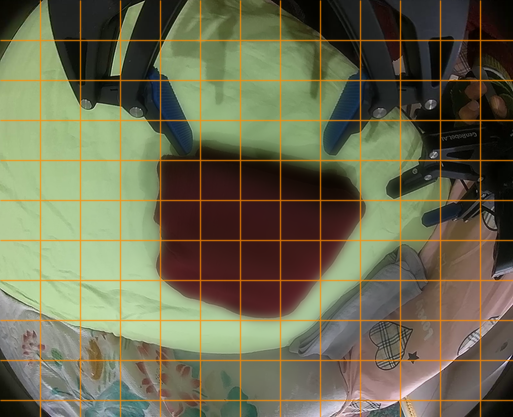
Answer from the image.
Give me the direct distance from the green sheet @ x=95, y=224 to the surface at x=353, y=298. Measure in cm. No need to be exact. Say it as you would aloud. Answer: Sixty-one centimetres
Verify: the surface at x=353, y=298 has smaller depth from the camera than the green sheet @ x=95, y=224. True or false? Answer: False
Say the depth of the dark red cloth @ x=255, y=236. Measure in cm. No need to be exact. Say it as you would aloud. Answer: Twenty-one centimetres
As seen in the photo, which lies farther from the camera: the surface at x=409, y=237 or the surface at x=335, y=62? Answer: The surface at x=409, y=237
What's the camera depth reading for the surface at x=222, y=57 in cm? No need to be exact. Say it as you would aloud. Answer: Fifteen centimetres
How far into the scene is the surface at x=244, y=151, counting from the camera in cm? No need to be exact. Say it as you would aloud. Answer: Twenty-one centimetres
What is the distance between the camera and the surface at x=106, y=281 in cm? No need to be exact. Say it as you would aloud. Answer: Twenty-seven centimetres
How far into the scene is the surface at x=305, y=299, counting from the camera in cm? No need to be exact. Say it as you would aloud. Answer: Forty-four centimetres
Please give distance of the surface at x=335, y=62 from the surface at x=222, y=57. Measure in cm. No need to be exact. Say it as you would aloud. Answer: Thirteen centimetres
